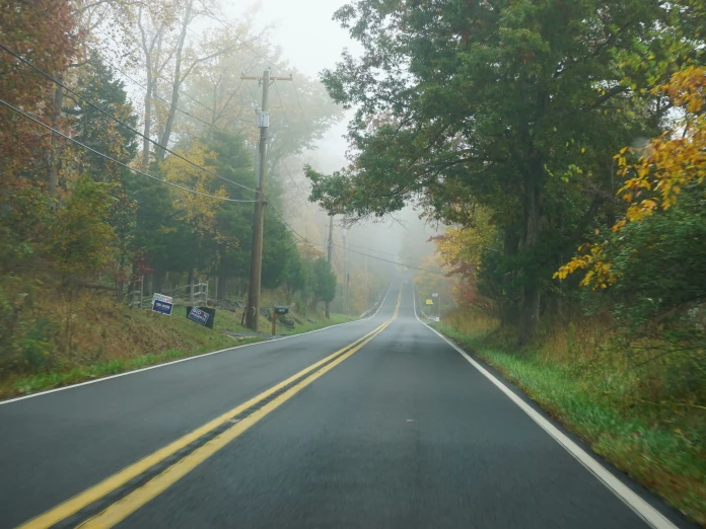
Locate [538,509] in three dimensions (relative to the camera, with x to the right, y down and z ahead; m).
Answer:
(1.18, 1.56, 4.27)

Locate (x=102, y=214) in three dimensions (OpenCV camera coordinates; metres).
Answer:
(-5.85, -1.18, 15.71)

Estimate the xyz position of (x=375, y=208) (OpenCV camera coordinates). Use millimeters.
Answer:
(628, -1548, 18454)

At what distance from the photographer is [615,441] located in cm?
622

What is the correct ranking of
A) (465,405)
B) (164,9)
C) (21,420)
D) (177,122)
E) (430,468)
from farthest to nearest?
1. (177,122)
2. (164,9)
3. (465,405)
4. (21,420)
5. (430,468)

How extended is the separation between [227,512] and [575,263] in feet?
24.5

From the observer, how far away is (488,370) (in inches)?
541

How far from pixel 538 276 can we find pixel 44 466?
548 inches

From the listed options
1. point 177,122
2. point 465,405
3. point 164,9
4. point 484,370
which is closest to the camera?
point 465,405

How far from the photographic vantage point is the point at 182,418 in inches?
284

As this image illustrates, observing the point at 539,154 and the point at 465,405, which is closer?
the point at 465,405

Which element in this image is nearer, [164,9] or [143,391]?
[143,391]

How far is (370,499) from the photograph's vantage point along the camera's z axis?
4.43m

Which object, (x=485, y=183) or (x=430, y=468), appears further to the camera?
(x=485, y=183)

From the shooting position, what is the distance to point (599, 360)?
10542 millimetres

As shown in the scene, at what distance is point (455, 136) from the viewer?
2044 cm

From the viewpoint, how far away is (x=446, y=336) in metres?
30.3

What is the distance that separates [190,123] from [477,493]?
51.8 metres

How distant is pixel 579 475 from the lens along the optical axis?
17.0ft

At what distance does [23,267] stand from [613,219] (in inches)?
593

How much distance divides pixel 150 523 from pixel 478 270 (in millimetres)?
24819

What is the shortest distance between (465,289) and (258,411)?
27510mm

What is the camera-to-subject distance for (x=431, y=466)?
5333mm
